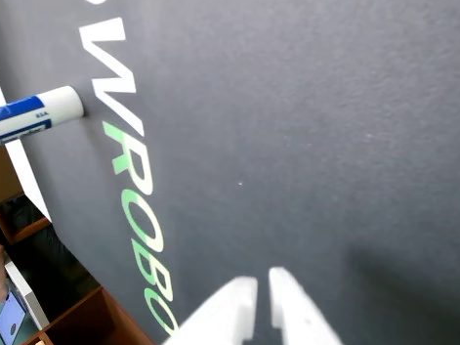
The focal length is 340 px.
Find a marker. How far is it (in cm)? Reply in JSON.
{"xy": [11, 120], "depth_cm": 15.9}
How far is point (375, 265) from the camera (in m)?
0.091
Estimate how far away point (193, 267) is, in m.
0.167
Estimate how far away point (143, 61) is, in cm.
12.7
